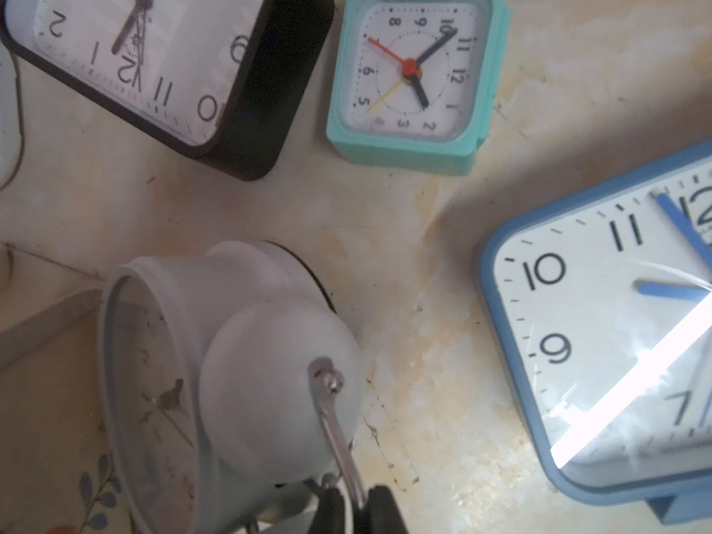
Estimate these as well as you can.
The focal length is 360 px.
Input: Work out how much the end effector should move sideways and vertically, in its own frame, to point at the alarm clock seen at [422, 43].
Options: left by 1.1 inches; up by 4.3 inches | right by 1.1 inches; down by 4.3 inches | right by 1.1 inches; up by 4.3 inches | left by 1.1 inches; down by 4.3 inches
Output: right by 1.1 inches; up by 4.3 inches
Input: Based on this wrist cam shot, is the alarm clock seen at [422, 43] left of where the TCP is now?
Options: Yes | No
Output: No
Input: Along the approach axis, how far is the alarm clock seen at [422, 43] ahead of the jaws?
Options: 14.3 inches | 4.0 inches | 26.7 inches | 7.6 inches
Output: 4.0 inches
